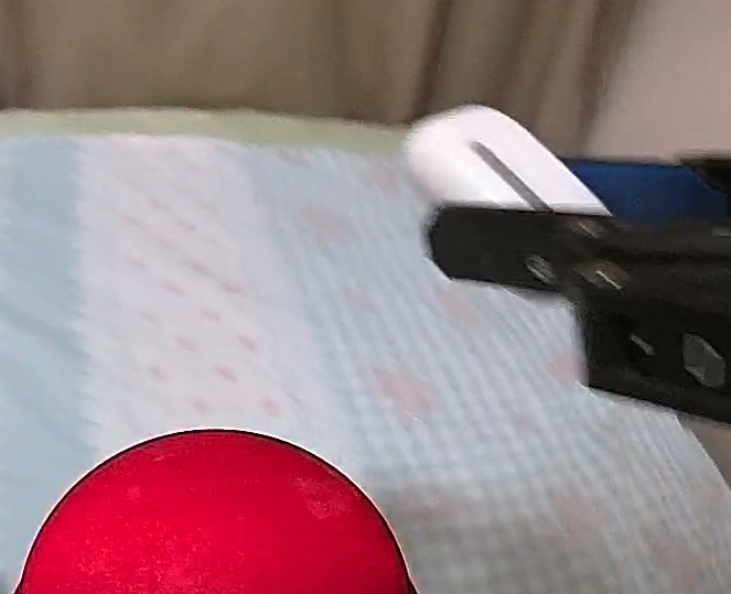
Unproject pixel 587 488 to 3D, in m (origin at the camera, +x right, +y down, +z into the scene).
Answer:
(0.171, 0.135, 0.478)

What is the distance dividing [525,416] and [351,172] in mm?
340

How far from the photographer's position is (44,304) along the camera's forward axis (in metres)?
0.483

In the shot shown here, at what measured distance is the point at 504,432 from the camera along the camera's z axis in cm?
50.0

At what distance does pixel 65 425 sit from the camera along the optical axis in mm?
406

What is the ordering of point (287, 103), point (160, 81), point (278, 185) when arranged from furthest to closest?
1. point (287, 103)
2. point (160, 81)
3. point (278, 185)

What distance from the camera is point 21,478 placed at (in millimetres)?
367

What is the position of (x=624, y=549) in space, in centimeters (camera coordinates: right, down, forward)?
(19.5, 17.0, 44.3)

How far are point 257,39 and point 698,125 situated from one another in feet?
1.757

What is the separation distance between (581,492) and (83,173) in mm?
533

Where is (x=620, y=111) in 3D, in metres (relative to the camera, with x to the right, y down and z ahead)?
(0.355, -0.259, 0.865)

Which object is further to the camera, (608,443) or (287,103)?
(287,103)

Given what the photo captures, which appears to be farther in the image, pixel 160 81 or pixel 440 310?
pixel 160 81

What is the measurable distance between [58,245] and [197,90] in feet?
1.099

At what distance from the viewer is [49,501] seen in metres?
0.361

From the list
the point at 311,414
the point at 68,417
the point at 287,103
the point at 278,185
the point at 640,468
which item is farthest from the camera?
the point at 287,103

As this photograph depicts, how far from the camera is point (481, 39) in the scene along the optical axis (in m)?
0.895

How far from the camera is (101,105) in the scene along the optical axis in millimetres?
769

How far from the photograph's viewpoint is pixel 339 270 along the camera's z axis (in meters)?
0.599

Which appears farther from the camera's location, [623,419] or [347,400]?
[623,419]

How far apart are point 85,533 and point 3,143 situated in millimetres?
690

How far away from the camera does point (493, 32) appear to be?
89.4 centimetres

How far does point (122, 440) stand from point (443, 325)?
0.938ft
